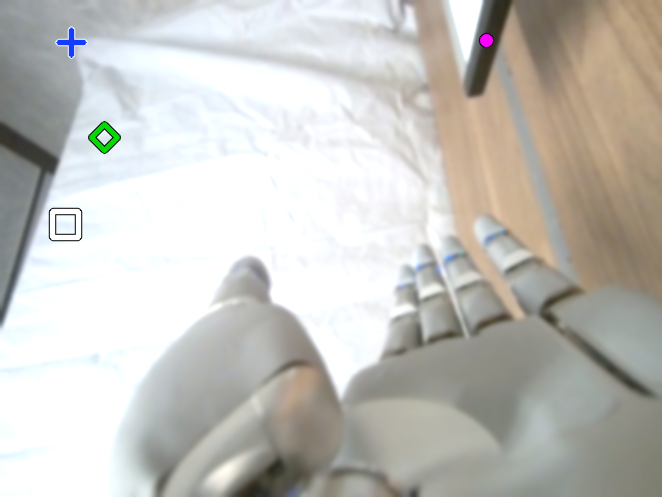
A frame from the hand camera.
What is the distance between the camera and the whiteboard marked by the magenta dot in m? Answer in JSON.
{"answer_m": 0.176}
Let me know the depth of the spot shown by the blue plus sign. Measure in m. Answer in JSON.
{"answer_m": 1.065}
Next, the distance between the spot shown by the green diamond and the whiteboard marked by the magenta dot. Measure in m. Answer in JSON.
{"answer_m": 0.847}
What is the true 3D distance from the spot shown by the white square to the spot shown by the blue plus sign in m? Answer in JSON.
{"answer_m": 0.725}
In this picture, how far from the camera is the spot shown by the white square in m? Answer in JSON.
{"answer_m": 0.670}
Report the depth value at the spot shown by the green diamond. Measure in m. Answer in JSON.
{"answer_m": 0.762}
